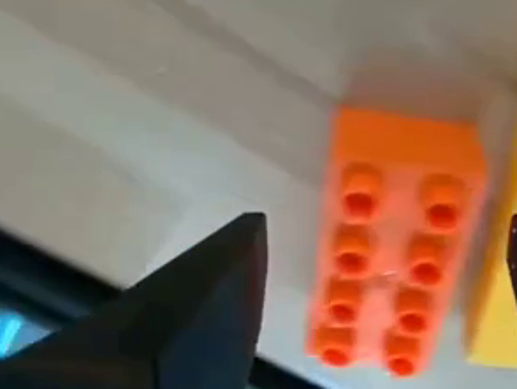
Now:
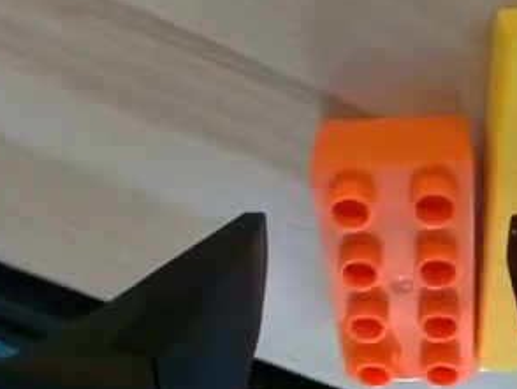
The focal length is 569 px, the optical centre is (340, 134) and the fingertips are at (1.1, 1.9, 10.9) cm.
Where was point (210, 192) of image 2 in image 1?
[175, 160]
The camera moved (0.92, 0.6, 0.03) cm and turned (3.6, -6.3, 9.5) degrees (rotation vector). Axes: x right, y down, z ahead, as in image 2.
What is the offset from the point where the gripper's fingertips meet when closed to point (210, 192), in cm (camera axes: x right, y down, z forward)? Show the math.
Same point in image 1: (175, 160)
Lens distortion: small
With the camera's turn undone = (175, 160) rotated by (-3.6, 6.3, -9.5) degrees = (249, 216)
Disparity in x = 249 − 210 = 39 px
Pixels from centre = 249 − 340 = -91 px
Depth = (focal length × move right − pixels from centre × move ahead) ÷ disparity = (569 × 0.92 − (-91) × 0.03) ÷ 39 = (523.48 − (-2.73)) ÷ 39 = 526.21 ÷ 39 = 13.5 cm
Right of the camera = (x − centre x) × depth ÷ focal length = (210 − 340) × 13.5 ÷ 569 = -3.1 cm
Down from the camera = (y − centre y) × depth ÷ focal length = (192 − 134) × 13.5 ÷ 569 = 1.4 cm
Offset = (right, down, depth) − fingertips = (-3.1, 1.4, 13.5) − (1.1, 1.9, 10.9) = (-4.2, -0.5, 2.6) cm
If I closed now, would that point be between the fingertips? no
